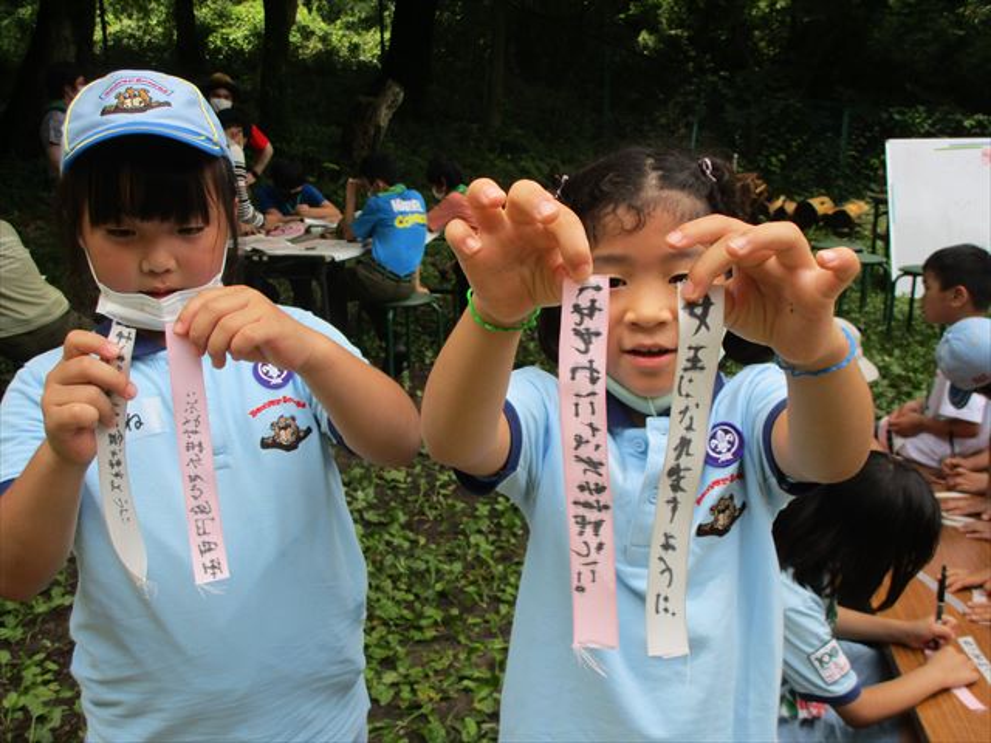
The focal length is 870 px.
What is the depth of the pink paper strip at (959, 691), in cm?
216.6
